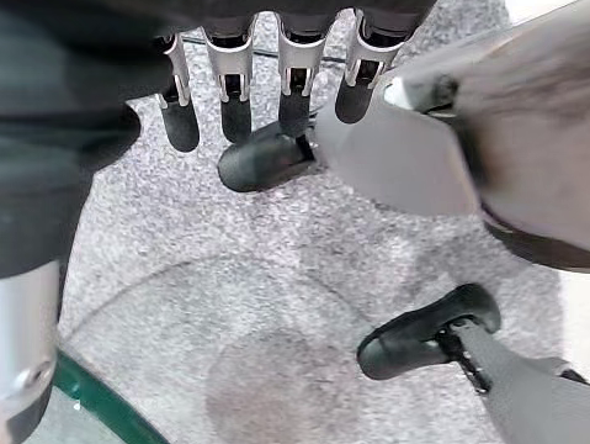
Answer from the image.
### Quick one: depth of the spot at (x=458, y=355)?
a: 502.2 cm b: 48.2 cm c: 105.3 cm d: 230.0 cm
b: 48.2 cm

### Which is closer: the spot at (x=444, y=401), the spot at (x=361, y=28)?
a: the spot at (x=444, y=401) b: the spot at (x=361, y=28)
b: the spot at (x=361, y=28)

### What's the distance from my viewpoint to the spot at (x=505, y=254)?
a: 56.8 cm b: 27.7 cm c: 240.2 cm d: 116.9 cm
a: 56.8 cm

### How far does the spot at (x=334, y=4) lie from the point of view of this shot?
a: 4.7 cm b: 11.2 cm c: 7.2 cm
c: 7.2 cm

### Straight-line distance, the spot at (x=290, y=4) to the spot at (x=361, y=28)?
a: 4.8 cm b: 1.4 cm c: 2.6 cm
a: 4.8 cm

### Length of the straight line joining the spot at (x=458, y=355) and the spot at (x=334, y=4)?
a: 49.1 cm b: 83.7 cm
a: 49.1 cm

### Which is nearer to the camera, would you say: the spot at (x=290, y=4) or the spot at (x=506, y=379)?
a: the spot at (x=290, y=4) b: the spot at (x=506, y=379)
a: the spot at (x=290, y=4)

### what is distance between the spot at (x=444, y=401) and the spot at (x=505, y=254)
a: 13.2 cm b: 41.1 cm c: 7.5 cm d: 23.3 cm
d: 23.3 cm

